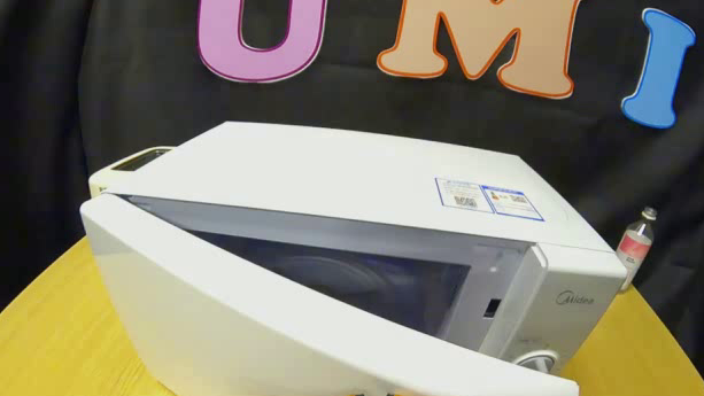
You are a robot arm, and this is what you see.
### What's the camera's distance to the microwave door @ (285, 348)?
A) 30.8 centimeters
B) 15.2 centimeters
B

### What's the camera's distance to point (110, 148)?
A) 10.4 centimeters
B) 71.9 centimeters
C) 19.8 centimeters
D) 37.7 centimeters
B

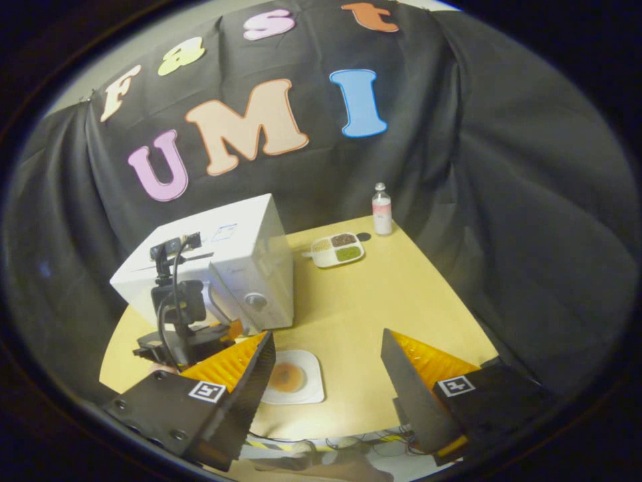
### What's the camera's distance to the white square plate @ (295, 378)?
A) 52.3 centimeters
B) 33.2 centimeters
B

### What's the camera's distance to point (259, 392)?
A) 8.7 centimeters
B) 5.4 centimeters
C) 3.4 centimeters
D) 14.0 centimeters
A

